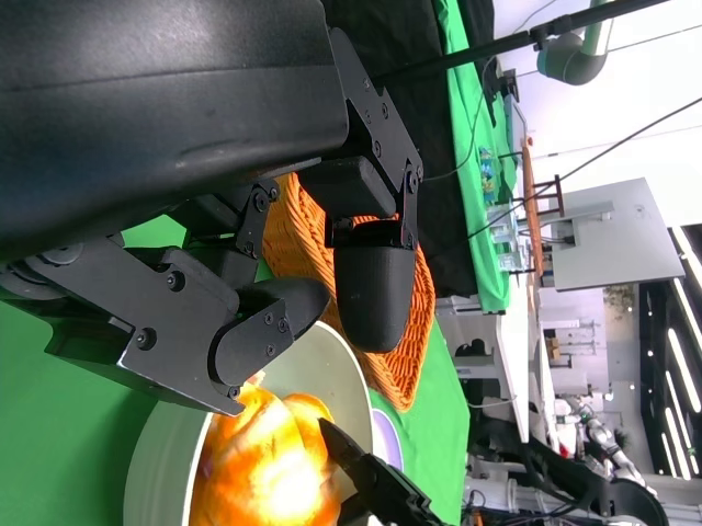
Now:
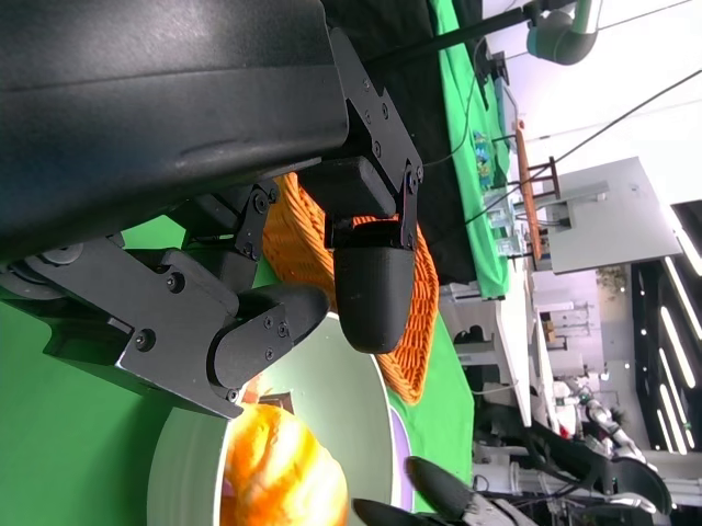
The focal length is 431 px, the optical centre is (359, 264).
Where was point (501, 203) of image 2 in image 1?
[504, 219]
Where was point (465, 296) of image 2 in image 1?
[466, 309]
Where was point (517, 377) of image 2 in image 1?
[515, 392]
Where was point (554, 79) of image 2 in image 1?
[563, 98]
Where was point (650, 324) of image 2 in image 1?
[658, 346]
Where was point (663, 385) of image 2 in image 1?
[668, 408]
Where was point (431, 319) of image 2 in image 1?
[426, 330]
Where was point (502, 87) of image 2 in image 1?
[512, 104]
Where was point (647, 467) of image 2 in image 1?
[646, 490]
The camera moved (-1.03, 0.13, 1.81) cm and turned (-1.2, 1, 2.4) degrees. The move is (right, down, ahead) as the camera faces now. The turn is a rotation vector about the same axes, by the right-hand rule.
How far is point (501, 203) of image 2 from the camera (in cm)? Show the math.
Match in image 1: (504, 219)
Lens distortion: small
Corrected for the turn = (504, 219) rotated by (1.2, -1, -2.4) degrees = (494, 204)
Disparity in x = 494 − 501 = -7 px, too small to triangulate
Depth by eye ≈ 102.0 cm
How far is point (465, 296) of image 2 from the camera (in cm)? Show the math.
Match in image 1: (466, 309)
Lens distortion: small
Corrected for the turn = (466, 309) rotated by (1.2, -1, -2.4) degrees = (459, 295)
Disparity in x = 459 − 465 = -6 px, too small to triangulate
Depth by eye ≈ 117.9 cm
